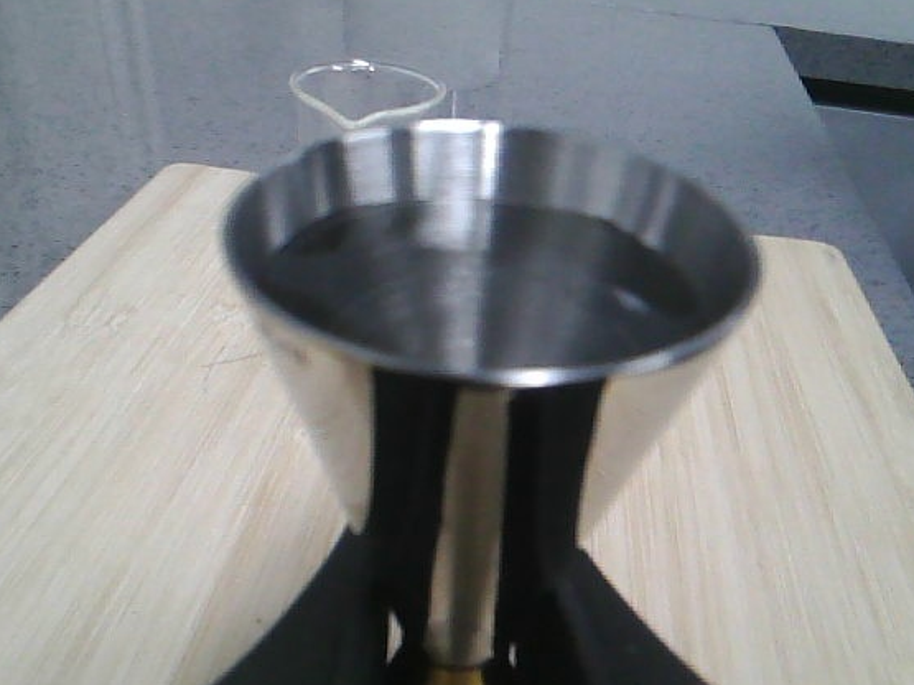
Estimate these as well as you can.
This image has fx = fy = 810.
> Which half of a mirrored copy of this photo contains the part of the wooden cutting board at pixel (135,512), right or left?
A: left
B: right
B: right
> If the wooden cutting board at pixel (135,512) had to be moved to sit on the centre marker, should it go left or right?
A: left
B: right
B: right
